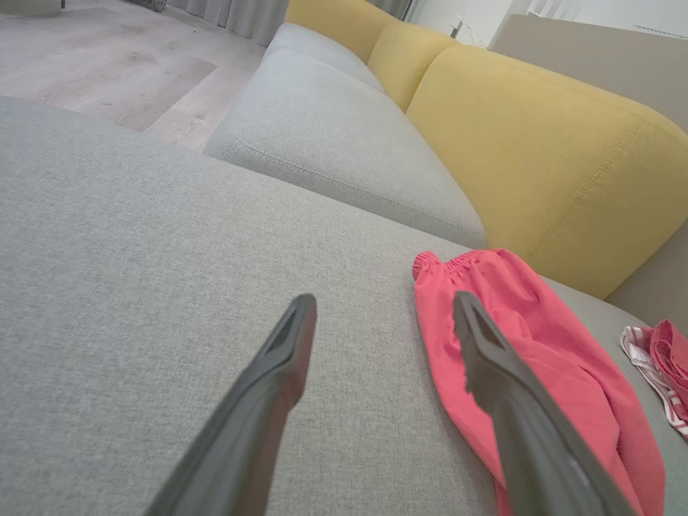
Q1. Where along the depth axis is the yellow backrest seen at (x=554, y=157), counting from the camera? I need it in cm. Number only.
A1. 66.5

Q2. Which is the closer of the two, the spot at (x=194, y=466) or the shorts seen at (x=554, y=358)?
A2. spot at (x=194, y=466)

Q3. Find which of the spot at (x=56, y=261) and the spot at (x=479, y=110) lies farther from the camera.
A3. spot at (x=479, y=110)

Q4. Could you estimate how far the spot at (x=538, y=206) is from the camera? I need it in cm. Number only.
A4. 67.0

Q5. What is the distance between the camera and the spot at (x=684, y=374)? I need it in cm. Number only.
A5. 34.5

